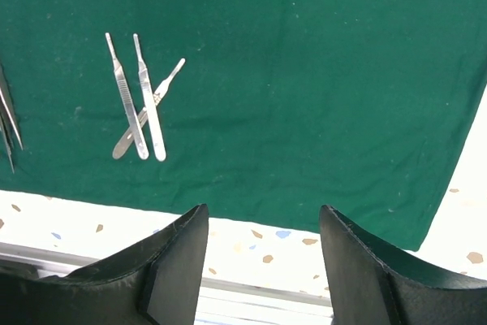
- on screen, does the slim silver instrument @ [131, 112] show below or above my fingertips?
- In the frame, the slim silver instrument @ [131, 112] is above the fingertips.
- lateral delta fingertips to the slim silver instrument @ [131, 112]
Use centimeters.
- To be in line with the slim silver instrument @ [131, 112], the fingertips should slide 13.5cm left.
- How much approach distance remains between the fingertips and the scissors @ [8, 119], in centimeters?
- Along the gripper's pointing direction, the scissors @ [8, 119] lies ahead of the fingertips by 17.8cm.
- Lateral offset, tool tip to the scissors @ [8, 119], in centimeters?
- With respect to the gripper tips, the lateral displacement of the scissors @ [8, 119] is 27.4cm left.
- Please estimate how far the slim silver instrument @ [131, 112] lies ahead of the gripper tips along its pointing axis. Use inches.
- Along where the gripper points, the separation between its tips and the slim silver instrument @ [131, 112] is 6.7in.
